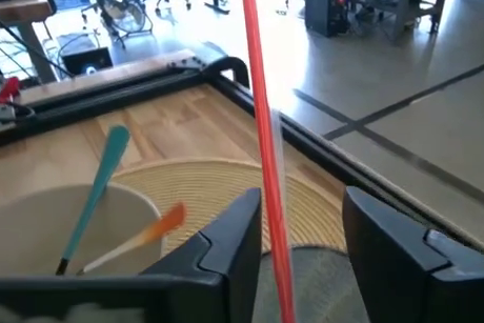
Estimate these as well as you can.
Should the hand be moved left or right to match up with the teal utensil at [100, 187]?
=> Left.
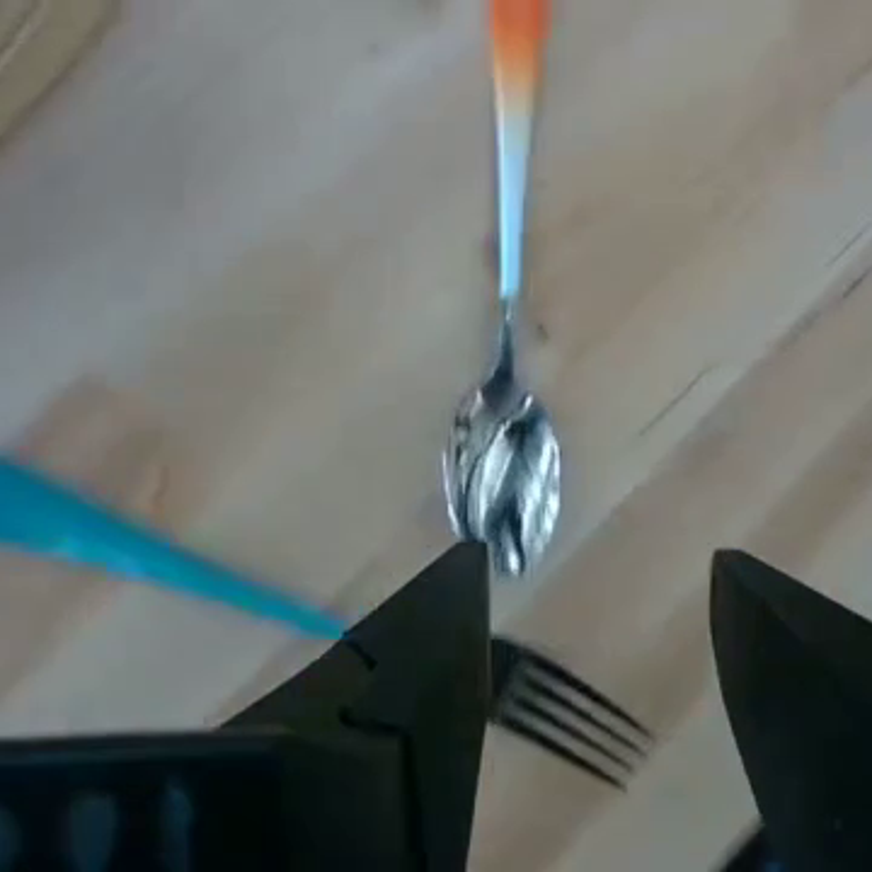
Should the hand be moved left or right to match up with the teal handle at [98, 543]?
=> Left.
